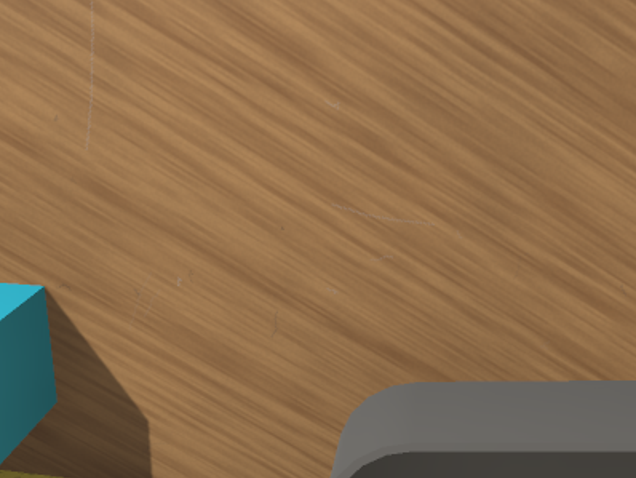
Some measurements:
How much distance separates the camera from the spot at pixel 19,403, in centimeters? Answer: 19.4 centimeters
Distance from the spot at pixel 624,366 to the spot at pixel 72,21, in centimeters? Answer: 14.9 centimeters
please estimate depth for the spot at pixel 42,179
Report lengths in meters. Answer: 0.193 meters
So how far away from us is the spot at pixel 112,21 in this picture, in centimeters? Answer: 17.8 centimeters
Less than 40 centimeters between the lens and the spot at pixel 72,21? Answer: yes
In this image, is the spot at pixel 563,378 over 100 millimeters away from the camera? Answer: yes
